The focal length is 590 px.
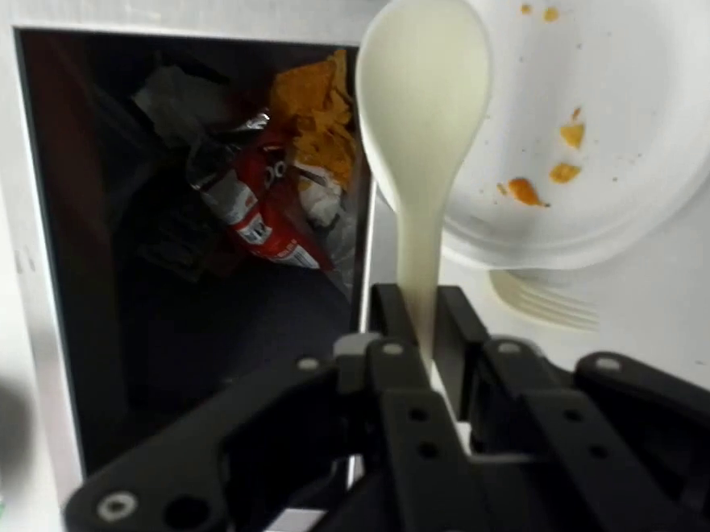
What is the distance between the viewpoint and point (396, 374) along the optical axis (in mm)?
119

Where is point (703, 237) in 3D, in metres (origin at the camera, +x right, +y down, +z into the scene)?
(0.156, -0.013, 0.281)

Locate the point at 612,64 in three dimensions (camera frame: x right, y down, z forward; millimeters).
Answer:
(103, -81, 248)

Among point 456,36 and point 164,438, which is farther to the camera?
point 456,36

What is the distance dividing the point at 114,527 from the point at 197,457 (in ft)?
0.055

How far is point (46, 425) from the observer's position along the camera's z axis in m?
0.318

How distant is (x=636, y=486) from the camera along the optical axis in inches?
3.26

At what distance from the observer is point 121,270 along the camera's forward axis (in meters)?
0.595

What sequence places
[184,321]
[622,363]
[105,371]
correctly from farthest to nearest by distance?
[184,321]
[105,371]
[622,363]

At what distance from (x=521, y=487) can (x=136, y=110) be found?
22.30 inches

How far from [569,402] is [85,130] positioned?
0.264m

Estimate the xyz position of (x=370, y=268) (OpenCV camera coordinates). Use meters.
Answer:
(0.007, 0.001, 0.281)

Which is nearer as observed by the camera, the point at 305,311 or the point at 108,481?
the point at 108,481

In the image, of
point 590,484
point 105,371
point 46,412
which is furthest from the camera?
point 105,371

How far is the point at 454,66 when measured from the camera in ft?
0.552

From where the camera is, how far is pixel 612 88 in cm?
25.2

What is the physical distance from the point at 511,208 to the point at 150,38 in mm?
171

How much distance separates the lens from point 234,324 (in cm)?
58.1

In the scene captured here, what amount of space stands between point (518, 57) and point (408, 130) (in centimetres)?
10.2

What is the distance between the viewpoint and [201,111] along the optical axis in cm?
55.1

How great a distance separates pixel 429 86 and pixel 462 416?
0.090 meters

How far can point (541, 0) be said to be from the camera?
0.776 ft
